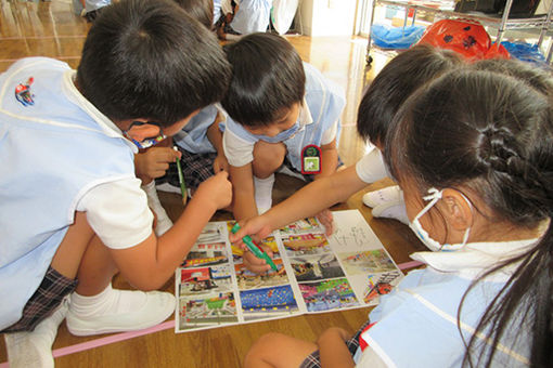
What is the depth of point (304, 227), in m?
1.044
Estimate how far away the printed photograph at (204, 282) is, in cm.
86.3
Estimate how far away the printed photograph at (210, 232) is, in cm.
101.4
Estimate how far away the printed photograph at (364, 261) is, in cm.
93.3
